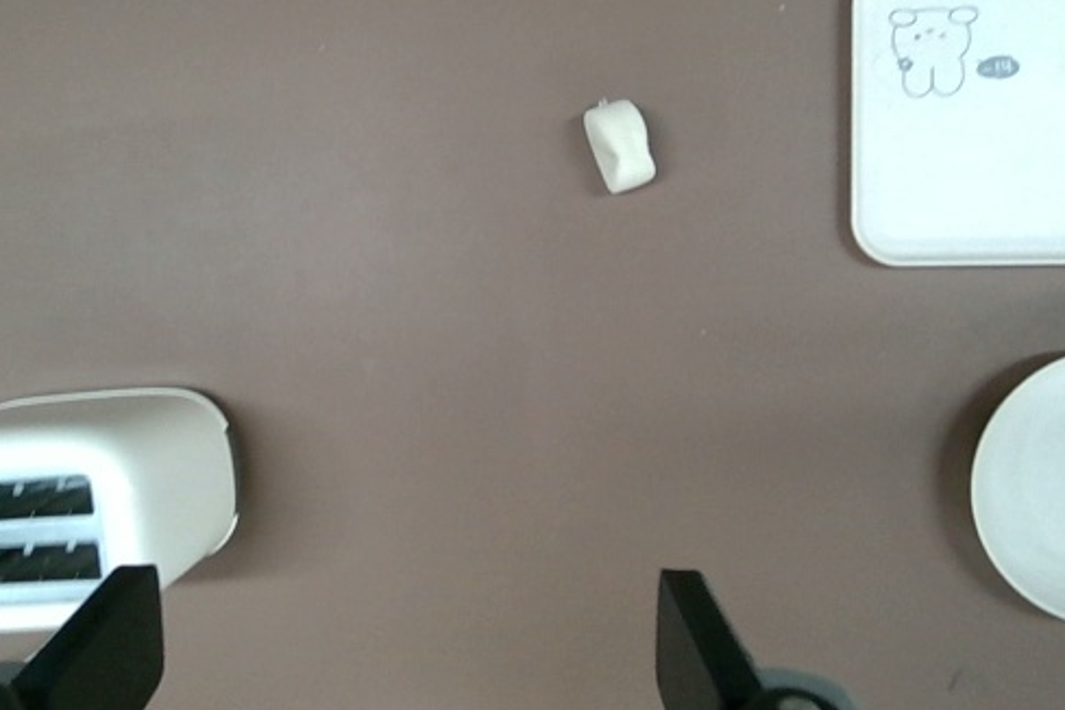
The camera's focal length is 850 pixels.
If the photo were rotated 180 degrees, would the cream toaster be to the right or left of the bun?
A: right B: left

A: right

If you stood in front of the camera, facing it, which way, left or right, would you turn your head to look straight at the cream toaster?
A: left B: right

B: right

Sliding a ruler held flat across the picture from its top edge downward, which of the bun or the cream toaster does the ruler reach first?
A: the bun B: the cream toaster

A: the bun

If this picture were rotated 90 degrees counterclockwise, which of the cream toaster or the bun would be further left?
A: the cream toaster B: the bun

B: the bun

